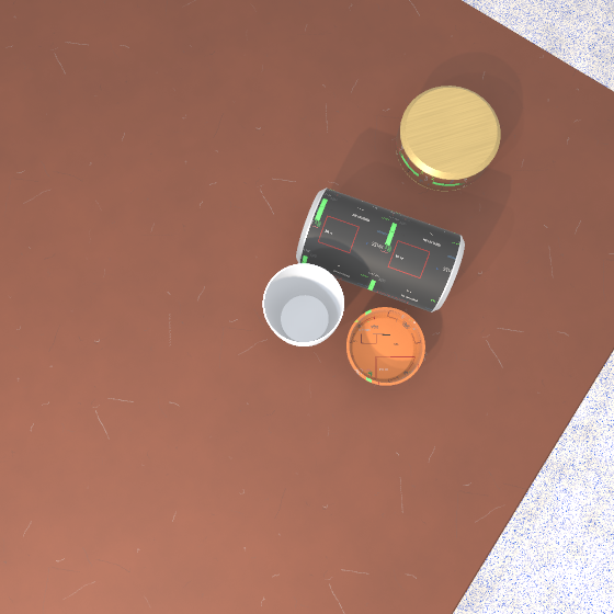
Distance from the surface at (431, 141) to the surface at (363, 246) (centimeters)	11.9 centimeters
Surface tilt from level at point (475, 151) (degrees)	0°
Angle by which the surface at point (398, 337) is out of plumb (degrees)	90°
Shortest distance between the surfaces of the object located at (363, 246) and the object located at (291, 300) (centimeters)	1.1 centimeters
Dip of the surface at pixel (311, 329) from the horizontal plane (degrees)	0°
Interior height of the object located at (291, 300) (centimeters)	7.4 centimeters
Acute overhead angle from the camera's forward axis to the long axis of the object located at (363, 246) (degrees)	67°
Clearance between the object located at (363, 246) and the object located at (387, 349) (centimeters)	0.7 centimeters
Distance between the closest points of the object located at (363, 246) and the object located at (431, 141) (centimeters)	4.4 centimeters
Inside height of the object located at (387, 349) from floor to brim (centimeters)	2.0 centimeters
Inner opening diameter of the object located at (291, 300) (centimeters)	5.6 centimeters
